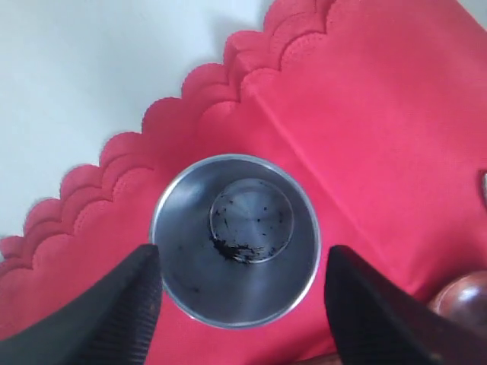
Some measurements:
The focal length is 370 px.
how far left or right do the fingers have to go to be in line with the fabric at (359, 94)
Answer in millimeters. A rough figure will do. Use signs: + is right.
74
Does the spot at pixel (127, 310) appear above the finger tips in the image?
No
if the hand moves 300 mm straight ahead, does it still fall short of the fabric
No
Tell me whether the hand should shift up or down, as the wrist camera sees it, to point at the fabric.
up
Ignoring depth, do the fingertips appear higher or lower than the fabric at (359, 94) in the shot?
Lower
